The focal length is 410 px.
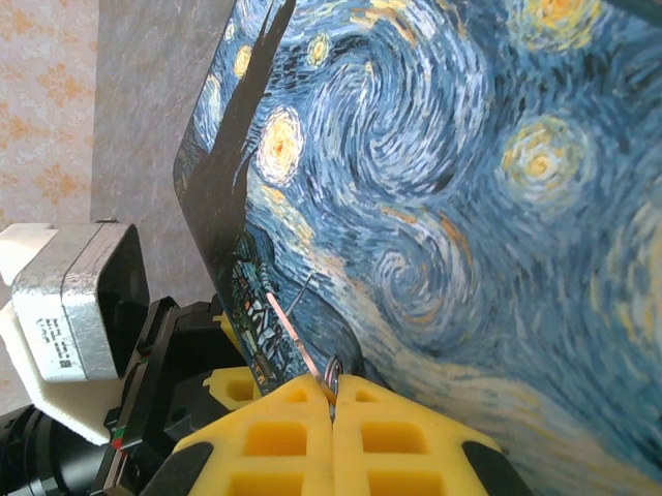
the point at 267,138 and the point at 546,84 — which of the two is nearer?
the point at 546,84

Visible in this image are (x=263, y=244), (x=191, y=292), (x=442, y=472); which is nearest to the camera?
(x=442, y=472)

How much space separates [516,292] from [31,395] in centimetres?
15.0

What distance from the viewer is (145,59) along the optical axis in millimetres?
419

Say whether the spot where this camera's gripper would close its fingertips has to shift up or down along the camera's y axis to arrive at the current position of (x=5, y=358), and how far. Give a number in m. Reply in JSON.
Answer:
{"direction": "down", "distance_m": 0.123}

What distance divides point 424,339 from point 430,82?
54mm

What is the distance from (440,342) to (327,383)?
2.5 cm

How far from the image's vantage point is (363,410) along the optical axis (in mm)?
74

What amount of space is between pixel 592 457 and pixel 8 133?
70.7 centimetres

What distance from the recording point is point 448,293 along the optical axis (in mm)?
81

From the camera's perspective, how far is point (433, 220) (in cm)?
8.4

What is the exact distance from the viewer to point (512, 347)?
0.07 metres

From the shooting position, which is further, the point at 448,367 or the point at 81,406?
the point at 81,406

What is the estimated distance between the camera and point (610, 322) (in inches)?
2.37

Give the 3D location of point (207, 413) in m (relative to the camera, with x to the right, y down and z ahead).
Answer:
(-0.044, 0.059, 0.140)

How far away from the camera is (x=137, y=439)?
13.2 centimetres

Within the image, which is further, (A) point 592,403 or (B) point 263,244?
(B) point 263,244

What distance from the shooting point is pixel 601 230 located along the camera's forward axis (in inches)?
2.42

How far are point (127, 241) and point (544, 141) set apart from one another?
0.13m

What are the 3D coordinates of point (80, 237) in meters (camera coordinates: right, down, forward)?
(-0.084, -0.002, 0.132)

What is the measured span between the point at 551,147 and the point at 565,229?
0.01 metres

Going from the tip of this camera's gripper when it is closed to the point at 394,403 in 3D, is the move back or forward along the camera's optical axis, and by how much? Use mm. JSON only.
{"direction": "back", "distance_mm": 17}

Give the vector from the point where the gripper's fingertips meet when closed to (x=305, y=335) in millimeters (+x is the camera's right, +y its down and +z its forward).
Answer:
(-9, -9, 23)

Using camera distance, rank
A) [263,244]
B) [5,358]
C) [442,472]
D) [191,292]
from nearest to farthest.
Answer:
[442,472]
[263,244]
[191,292]
[5,358]

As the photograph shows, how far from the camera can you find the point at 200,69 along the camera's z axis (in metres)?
0.33

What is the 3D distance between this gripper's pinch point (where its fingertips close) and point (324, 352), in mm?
18

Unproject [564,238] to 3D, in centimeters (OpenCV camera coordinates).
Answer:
(3.7, -0.1, 6.5)
